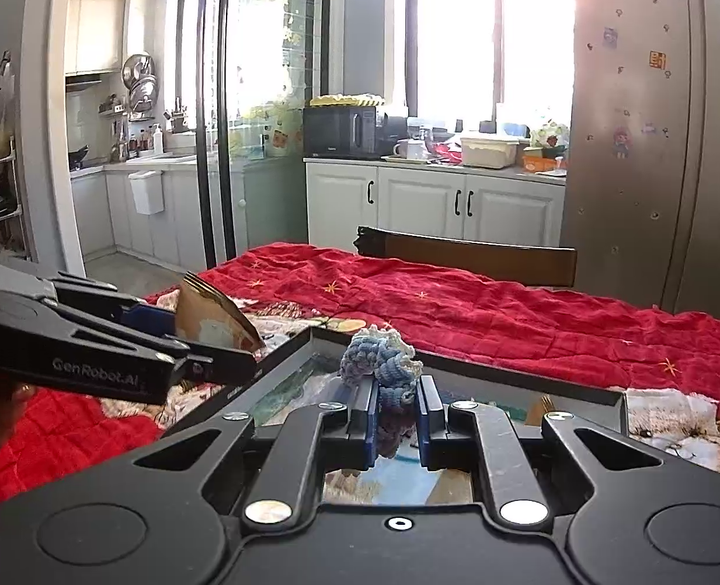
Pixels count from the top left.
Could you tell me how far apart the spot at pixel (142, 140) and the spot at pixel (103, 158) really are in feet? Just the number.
1.6
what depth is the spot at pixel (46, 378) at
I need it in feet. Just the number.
0.4
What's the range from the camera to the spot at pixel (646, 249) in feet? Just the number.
3.8
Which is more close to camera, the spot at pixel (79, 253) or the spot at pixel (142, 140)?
spot at pixel (79, 253)
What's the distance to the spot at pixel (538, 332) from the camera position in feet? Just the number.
1.6
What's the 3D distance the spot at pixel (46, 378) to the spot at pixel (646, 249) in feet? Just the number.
4.8
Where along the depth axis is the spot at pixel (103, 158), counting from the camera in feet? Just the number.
11.3
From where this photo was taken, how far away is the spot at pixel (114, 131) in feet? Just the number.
11.3
